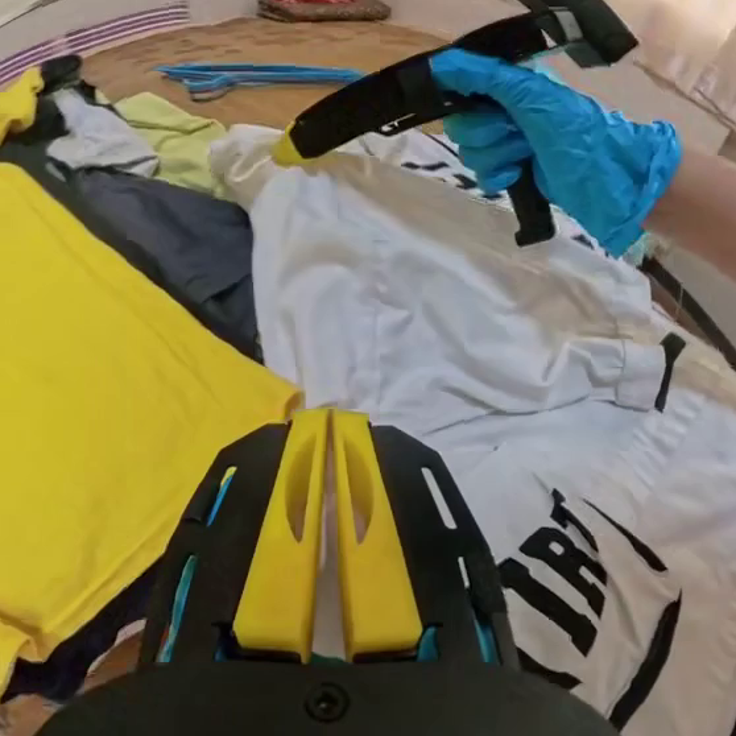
Where along the depth axis is pixel 190,197, counting from the camera?
approx. 0.301 metres
Where along the depth axis is pixel 232,401, counting from the camera?
approx. 0.203 metres
Where along the depth axis is pixel 131,356, counting from the camera?
approx. 0.194 metres
